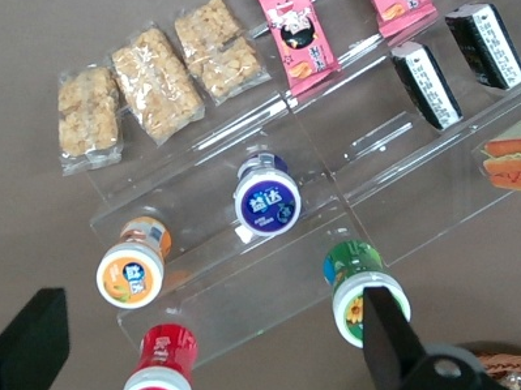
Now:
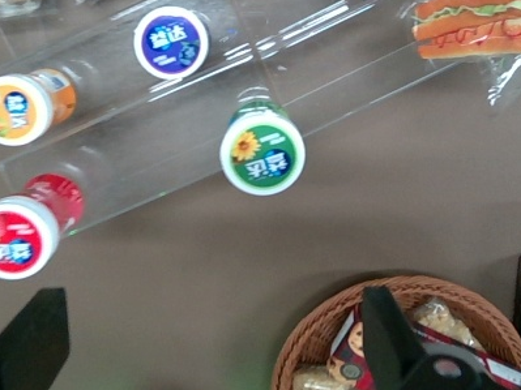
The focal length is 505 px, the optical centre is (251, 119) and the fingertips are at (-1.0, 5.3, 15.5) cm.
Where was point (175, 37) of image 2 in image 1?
[272, 200]
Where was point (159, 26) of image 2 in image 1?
[257, 192]
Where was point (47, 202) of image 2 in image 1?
[174, 363]
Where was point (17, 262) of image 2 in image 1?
out of view
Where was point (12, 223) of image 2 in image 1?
out of view
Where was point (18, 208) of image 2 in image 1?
[159, 382]
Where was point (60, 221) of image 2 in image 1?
[188, 377]
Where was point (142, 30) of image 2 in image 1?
[242, 197]
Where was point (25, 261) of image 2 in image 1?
out of view
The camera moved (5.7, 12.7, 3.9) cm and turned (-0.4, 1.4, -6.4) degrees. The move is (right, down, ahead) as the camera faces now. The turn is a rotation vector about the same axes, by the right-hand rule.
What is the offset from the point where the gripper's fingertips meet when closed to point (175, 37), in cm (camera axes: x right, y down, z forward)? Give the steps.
Same point in image 1: (272, 200)
Lens distortion: small
Without the rotation = (272, 200) rotated by (0.4, -1.4, 6.4) degrees = (251, 197)
Shift in y = 197 - 37 = 160 px
Pixels from centre = 197 - 119 = 78 px
Depth = (focal length × move down - pixels from centre × move ahead) / shift = (505 × 12.7 - 78 × 3.9) / 160 = (6413.5 - 304.2) / 160 = 6109.3 / 160 = 38.2 cm
Right of the camera = (x - centre x) × depth / focal length = (175 - 251) × 38.2 / 505 = -5.7 cm
Down from the camera = (y - centre y) × depth / focal length = (37 - 119) × 38.2 / 505 = -6.2 cm
From the fingertips = (right, down, depth) - fingertips = (-5.7, -6.2, 38.2) - (-1.0, 5.3, 15.5) = (-4.7, -11.5, 22.7) cm
Between the fingers? no
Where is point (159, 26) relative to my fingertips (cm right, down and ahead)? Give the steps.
Same point in image 1: (257, 192)
Lens distortion: small
Without the rotation = (257, 192) rotated by (0.4, -1.4, 6.4) degrees = (237, 188)
Shift in y = 188 - 26 = 162 px
Pixels from centre = 188 - 119 = 69 px
Depth = (focal length × move down - pixels from centre × move ahead) / shift = (505 × 12.7 - 69 × 3.9) / 162 = (6413.5 - 269.1) / 162 = 6144.4 / 162 = 37.9 cm
Right of the camera = (x - centre x) × depth / focal length = (159 - 251) × 37.9 / 505 = -6.9 cm
Down from the camera = (y - centre y) × depth / focal length = (26 - 119) × 37.9 / 505 = -7.0 cm
From the fingertips = (right, down, depth) - fingertips = (-6.9, -7.0, 37.9) - (-1.0, 5.3, 15.5) = (-5.9, -12.3, 22.4) cm
Between the fingers? no
